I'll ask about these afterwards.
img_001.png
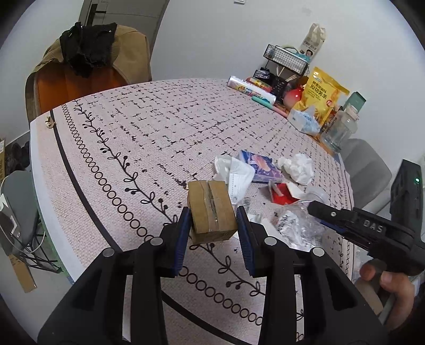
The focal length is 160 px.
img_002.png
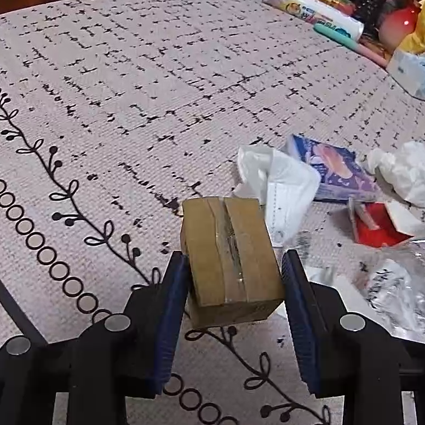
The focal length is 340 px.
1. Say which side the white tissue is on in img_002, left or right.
Right
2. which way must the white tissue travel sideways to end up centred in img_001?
Left
